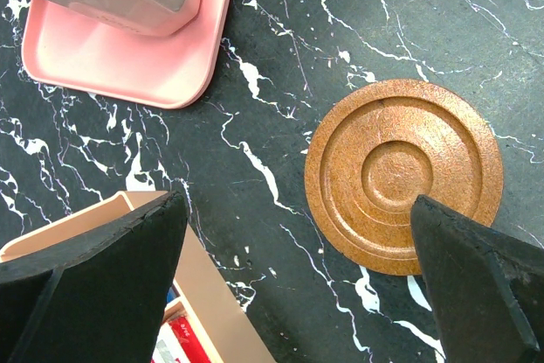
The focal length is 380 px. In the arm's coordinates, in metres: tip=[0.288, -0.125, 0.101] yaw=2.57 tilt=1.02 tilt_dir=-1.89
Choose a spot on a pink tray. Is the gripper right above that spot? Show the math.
Pink tray: at (85, 56)
Spot straight below the gripper: (350, 199)
Offset right in the picture: about -0.241 m
Offset up in the picture: about 0.123 m
Picture right, in the arm's axes = (cos(yaw), sin(yaw)) = (cos(2.57), sin(2.57)) = (-0.841, 0.541)
Picture up, in the arm's axes = (-sin(yaw), cos(yaw)) = (-0.541, -0.841)
Move = offset right * picture right + offset up * picture up = -0.241 * (-0.841, 0.541) + 0.123 * (-0.541, -0.841) = (0.136, -0.234) m
Target = tip + move = (0.288, -0.125) + (0.136, -0.234) = (0.424, -0.359) m
Distance to move = sqrt(0.136^2 + (-0.234)^2) = 0.271 m
Lined up (within 0.02 m)? 0.271 >= 0.02, so no
